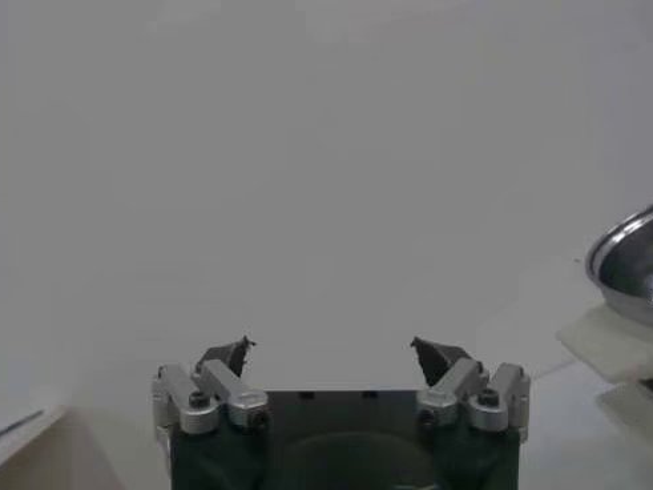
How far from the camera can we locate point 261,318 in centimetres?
62.3

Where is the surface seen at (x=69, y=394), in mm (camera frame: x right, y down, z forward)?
(-384, 223, 631)

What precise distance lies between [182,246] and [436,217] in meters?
0.353

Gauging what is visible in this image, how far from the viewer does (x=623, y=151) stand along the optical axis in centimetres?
59.3

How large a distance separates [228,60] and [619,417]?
1.819 feet

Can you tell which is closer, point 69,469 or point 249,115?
point 249,115

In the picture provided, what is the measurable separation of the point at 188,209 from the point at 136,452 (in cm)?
38.2

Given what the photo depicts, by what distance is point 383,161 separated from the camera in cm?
59.1

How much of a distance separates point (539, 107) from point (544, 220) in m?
0.150

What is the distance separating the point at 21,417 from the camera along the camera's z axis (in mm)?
632

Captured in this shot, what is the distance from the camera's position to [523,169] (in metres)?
0.595

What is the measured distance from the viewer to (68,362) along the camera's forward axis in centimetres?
62.3

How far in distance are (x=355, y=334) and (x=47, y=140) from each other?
50.3cm

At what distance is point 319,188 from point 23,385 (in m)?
0.527

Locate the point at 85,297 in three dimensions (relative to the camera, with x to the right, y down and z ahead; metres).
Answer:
(-0.345, 0.075, 0.609)

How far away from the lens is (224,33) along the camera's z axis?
562 millimetres

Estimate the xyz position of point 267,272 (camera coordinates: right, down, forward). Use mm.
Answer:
(-83, 38, 612)

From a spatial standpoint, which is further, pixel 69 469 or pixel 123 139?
pixel 69 469

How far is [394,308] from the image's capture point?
2.044 feet

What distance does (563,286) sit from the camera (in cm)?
61.8
